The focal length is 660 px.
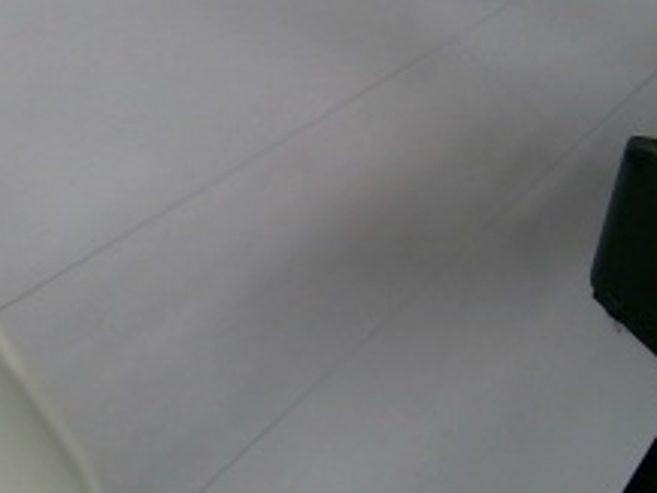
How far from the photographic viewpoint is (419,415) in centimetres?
26.6

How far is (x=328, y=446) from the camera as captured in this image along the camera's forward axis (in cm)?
24.5

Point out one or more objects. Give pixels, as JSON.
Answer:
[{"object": "white tray", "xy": [43, 458]}]

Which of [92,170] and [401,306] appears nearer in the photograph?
[92,170]

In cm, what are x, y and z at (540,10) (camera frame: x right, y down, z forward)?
(13.7, -15.5, 44.8)

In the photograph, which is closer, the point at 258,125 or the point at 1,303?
the point at 1,303

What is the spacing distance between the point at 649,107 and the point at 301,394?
310 millimetres

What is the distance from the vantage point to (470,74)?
0.387m

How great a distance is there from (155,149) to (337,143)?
90mm

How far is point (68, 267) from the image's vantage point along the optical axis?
237 millimetres

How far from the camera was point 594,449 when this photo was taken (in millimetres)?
290

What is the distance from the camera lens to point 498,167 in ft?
1.165

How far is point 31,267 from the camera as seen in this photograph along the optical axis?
23.1 centimetres

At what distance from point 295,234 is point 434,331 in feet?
0.233

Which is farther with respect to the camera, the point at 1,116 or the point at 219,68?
the point at 219,68

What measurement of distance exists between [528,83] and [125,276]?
0.271 m

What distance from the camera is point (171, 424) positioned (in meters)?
0.225

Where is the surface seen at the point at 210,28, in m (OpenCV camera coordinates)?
(-0.061, -0.112, 0.328)
